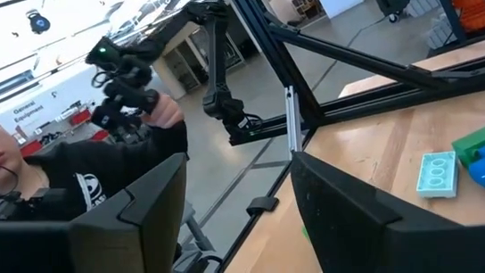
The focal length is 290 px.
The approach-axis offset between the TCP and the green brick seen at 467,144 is 17.2 centimetres.
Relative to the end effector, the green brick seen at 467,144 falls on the right.
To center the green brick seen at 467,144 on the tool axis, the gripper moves 25.9 centimetres to the right and 7.9 centimetres down.
